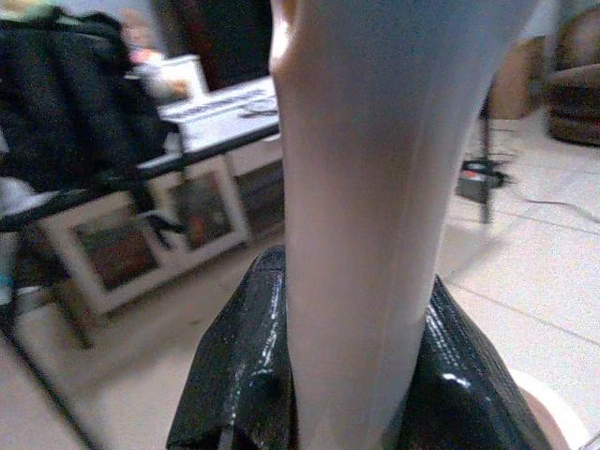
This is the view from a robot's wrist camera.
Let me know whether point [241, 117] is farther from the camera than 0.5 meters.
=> Yes.
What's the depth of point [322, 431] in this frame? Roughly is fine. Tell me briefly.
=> In this image, the depth of point [322, 431] is roughly 6 centimeters.
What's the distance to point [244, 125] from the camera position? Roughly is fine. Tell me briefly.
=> Seen from the camera, point [244, 125] lies at a depth of 87 centimeters.
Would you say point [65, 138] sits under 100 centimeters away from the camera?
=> Yes.
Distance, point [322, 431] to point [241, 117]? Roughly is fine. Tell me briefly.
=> The actual distance between point [322, 431] and point [241, 117] is close to 93 centimeters.
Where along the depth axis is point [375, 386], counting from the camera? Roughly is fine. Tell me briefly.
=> In this image, the depth of point [375, 386] is roughly 6 centimeters.
